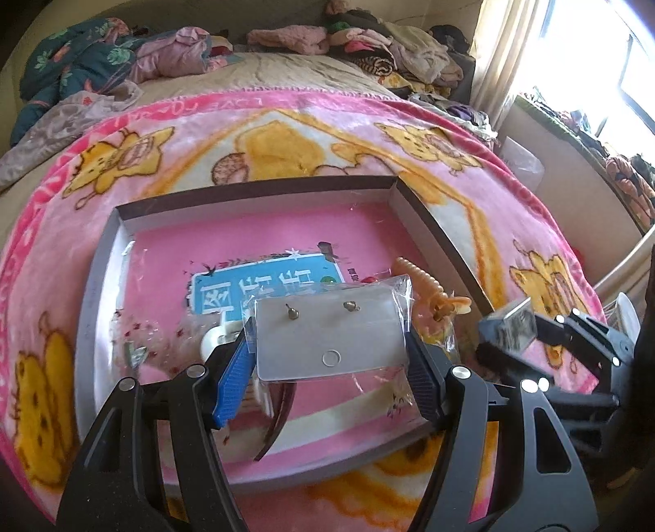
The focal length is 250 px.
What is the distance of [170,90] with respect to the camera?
56.0cm

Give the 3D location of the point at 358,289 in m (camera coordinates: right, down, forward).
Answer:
(0.014, 0.013, 0.113)

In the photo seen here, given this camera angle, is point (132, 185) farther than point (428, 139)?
No

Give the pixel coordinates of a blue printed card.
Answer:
(262, 286)

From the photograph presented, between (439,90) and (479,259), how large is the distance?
1.642 metres

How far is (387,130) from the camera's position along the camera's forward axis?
0.445 m

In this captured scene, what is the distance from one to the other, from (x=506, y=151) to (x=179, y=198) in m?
1.682

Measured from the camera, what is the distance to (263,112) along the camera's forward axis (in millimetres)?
409

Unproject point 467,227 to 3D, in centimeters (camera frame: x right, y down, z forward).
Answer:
(18.2, -4.3, 28.9)

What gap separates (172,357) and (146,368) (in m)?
0.019

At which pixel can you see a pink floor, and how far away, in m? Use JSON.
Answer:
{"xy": [263, 232], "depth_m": 0.227}

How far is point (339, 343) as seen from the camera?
10.1cm

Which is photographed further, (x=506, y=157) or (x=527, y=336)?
(x=506, y=157)

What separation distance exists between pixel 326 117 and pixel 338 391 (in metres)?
0.464

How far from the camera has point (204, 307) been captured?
0.170 meters

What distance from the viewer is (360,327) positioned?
0.343ft

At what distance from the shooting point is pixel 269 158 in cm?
30.7

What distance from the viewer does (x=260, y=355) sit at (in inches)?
3.83

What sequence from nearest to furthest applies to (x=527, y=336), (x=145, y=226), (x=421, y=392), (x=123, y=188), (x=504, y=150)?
1. (x=421, y=392)
2. (x=527, y=336)
3. (x=145, y=226)
4. (x=123, y=188)
5. (x=504, y=150)
